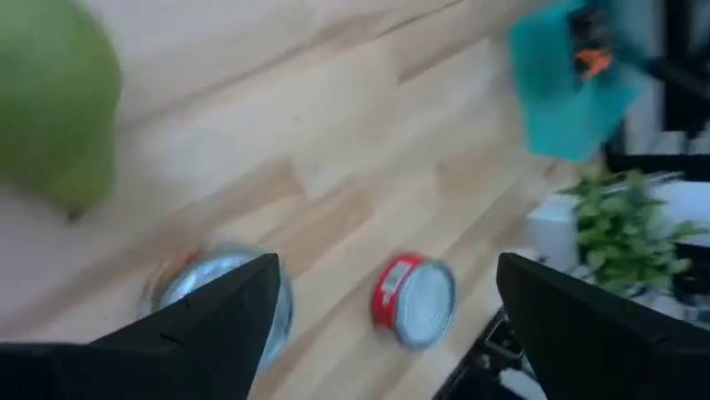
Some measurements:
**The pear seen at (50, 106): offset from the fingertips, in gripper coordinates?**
It's 12.3 cm to the left, 4.4 cm up and 3.7 cm forward in the gripper's frame.

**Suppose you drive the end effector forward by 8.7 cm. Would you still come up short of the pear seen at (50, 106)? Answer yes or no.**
no

